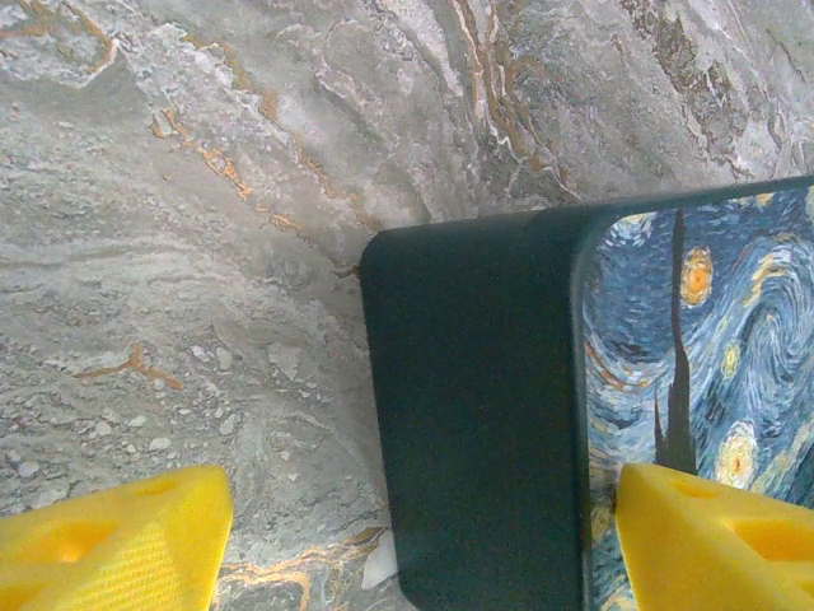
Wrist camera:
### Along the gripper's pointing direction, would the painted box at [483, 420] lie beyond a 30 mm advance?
No.

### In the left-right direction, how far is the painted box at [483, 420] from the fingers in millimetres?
Right: 13 mm.

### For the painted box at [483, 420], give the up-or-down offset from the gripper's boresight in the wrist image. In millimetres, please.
Up: 5 mm.

